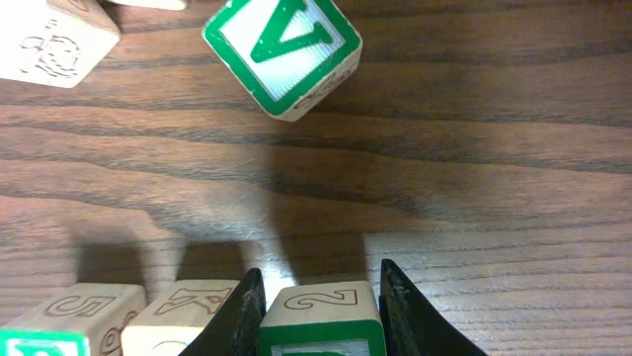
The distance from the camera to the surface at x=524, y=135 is 10.4 centimeters.
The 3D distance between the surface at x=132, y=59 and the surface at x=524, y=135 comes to 13.7 centimeters.
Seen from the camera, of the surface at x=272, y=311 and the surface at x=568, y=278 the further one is the surface at x=568, y=278.
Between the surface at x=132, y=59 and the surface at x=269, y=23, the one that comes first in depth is the surface at x=269, y=23.
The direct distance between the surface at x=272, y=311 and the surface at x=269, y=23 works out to 7.3 centimeters.
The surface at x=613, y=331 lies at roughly 11.0 centimeters from the camera.
